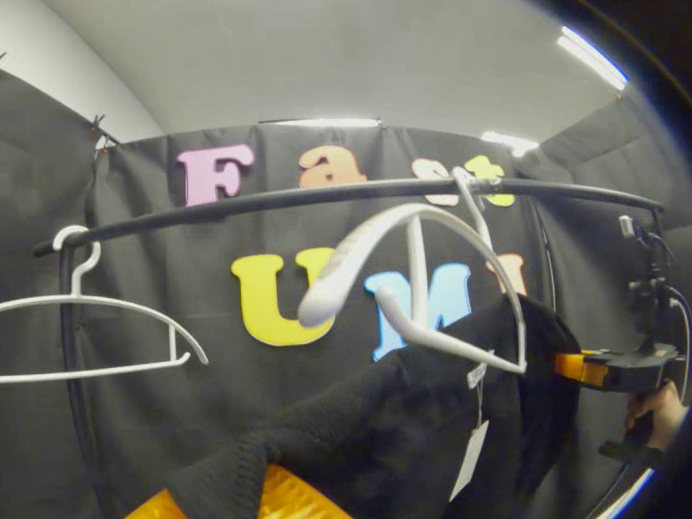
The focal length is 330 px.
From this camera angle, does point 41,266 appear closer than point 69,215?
Yes

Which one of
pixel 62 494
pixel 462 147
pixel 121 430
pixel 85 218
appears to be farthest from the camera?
pixel 462 147

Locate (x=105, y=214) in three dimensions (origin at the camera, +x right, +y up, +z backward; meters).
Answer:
(-0.855, 0.222, -0.919)

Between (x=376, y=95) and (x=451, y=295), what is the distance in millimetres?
2346

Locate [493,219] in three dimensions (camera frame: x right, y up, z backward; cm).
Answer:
(54.9, 17.3, -106.6)

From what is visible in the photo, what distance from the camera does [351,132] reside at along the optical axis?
1.242 meters

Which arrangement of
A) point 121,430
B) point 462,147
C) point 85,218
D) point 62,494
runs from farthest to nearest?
1. point 462,147
2. point 85,218
3. point 121,430
4. point 62,494

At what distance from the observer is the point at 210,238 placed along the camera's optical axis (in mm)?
988

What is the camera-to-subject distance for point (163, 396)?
76.4 centimetres

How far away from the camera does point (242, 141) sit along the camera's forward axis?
116.0 centimetres

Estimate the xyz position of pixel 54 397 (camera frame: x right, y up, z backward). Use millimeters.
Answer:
(-761, -425, -513)

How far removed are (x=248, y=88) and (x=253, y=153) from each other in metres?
1.691

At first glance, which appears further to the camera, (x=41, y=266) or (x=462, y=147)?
(x=462, y=147)

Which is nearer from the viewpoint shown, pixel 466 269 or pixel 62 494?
pixel 62 494

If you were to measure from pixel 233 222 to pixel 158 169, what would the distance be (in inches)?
17.41

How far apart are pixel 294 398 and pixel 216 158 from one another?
1.006m

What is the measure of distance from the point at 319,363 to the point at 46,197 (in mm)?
1071

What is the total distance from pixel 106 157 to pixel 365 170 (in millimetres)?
1072

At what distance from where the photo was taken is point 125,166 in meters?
1.015

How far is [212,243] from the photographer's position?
3.222ft

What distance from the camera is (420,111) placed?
106.35 inches

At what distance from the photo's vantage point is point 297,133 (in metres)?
1.210

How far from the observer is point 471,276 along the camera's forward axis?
39.52 inches
